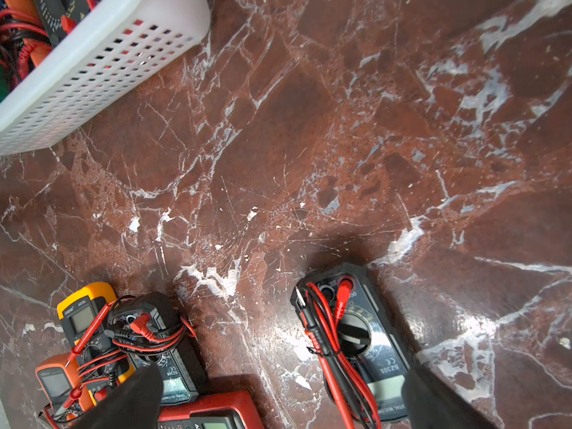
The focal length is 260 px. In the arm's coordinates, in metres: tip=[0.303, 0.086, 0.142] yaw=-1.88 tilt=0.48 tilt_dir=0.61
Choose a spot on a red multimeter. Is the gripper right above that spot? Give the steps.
Red multimeter: pixel (216, 427)
Spot straight below the gripper: (337, 277)
Gap right in the image ≈ -0.114 m
Gap up in the image ≈ -0.166 m
Image right, in the arm's axes = (cos(yaw), sin(yaw)) = (cos(-1.88), sin(-1.88)) = (-0.304, -0.953)
Image up, in the arm's axes = (-sin(yaw), cos(yaw)) = (0.953, -0.304)
Move = gap right × image right + gap up × image up = -0.114 × (-0.304, -0.953) + (-0.166) × (0.953, -0.304) = (-0.124, 0.159) m
Goal = tip + move = (0.303, 0.086) + (-0.124, 0.159) = (0.179, 0.245) m
Distance to move = √((-0.124)² + 0.159²) = 0.202 m
Lined up (within 0.02 m)? 0.202 ≥ 0.02, so no
